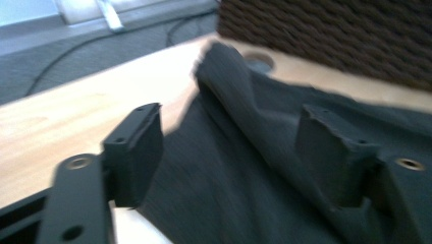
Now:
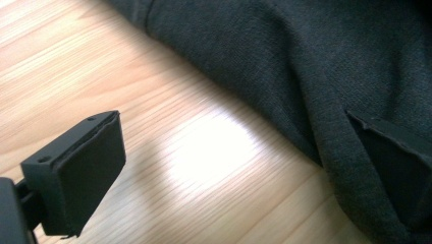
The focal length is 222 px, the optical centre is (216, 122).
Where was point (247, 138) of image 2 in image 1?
out of view
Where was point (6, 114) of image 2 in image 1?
out of view
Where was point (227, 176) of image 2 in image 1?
out of view
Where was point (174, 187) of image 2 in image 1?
out of view
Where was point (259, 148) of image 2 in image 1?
out of view
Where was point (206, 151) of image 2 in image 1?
out of view
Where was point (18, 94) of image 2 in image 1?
out of view
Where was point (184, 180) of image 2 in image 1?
out of view
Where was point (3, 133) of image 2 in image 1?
out of view
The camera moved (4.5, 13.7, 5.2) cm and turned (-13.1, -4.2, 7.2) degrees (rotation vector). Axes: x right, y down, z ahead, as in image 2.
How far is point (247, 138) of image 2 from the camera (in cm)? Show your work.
Same point in image 1: out of view, so can't triangulate
Depth by eye ≈ 10.7 cm
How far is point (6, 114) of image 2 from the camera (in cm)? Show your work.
Same point in image 1: out of view, so can't triangulate
Depth by eye ≈ 12.2 cm
